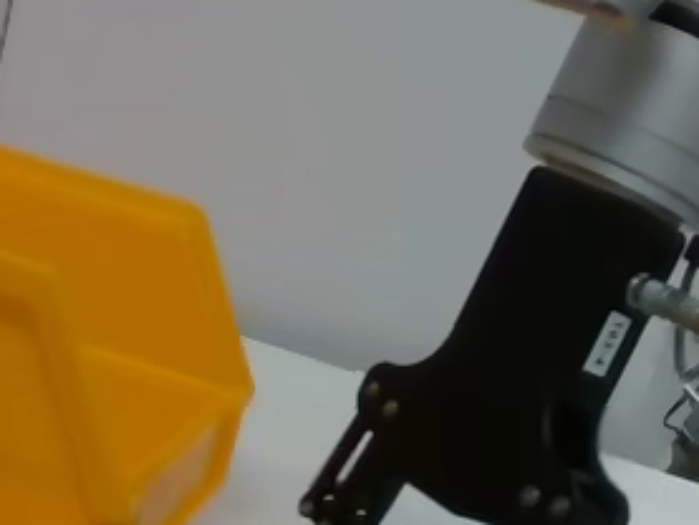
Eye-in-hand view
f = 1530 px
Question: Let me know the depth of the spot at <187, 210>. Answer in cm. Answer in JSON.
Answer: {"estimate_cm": 53.9}

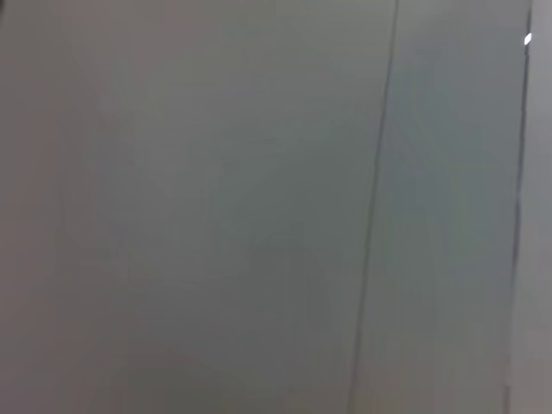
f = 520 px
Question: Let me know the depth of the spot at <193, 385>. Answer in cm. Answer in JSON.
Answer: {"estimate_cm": 42.9}

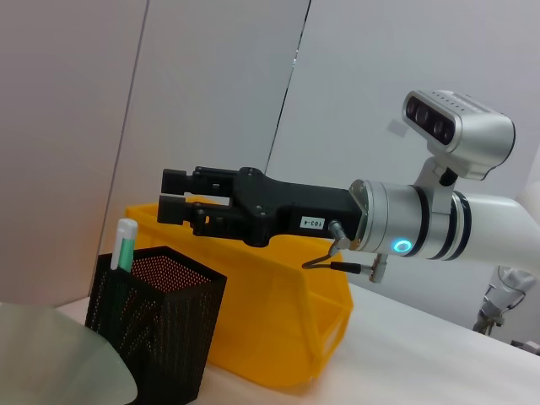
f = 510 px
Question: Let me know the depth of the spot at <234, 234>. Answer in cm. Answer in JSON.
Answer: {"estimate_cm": 37.9}

